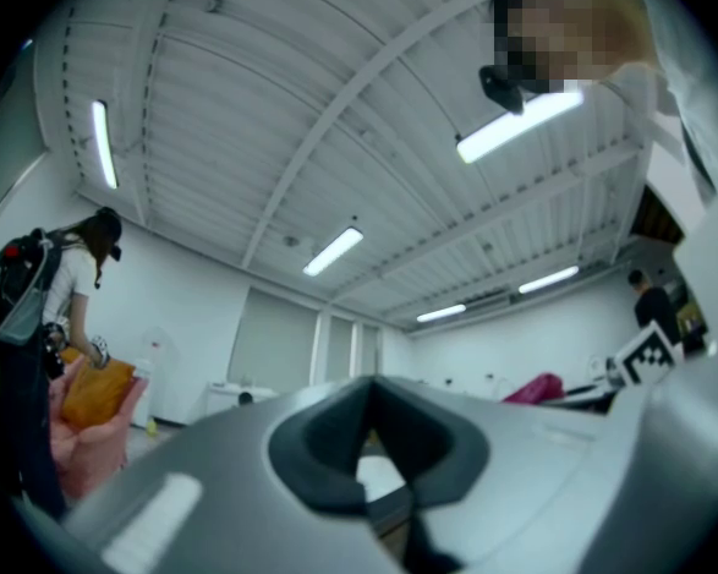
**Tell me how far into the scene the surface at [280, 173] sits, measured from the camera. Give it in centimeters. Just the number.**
162.1

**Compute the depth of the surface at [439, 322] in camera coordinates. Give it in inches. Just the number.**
183.6

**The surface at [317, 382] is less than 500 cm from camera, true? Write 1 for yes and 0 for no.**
1

